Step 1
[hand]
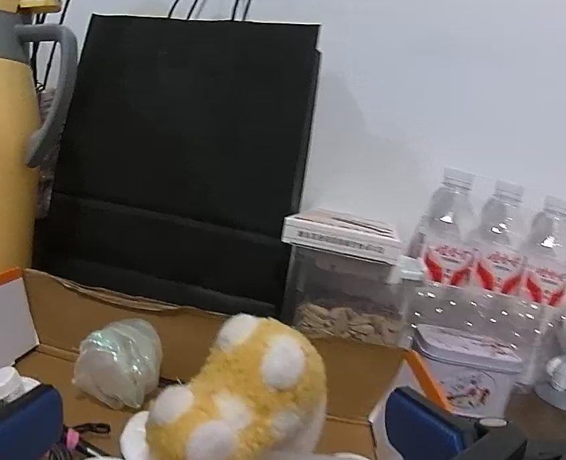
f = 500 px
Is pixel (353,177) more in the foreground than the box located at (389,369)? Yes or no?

no

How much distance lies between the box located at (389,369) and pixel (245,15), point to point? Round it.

about 42 cm

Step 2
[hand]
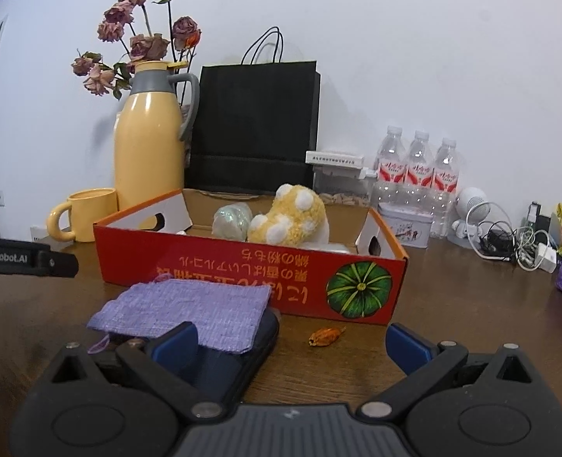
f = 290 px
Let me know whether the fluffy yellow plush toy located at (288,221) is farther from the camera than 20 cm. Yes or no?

yes

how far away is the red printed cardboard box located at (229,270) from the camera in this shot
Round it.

about 26 cm

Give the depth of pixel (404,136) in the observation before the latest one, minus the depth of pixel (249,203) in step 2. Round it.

8 cm

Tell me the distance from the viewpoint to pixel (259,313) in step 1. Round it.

about 46 cm

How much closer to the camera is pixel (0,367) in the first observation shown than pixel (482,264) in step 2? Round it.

14 cm

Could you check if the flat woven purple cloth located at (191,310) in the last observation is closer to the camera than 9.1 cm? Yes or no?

no

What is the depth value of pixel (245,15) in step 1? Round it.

about 55 cm

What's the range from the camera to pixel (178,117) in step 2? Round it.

about 47 cm

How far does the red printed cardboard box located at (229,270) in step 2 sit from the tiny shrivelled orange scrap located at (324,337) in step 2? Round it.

about 10 cm

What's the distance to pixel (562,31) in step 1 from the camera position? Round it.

about 51 cm

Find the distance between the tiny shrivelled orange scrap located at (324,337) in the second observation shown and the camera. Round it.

about 22 cm

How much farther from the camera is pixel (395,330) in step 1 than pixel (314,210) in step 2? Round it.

12 cm

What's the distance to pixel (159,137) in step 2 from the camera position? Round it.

about 45 cm

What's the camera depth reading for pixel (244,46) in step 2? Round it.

about 60 cm

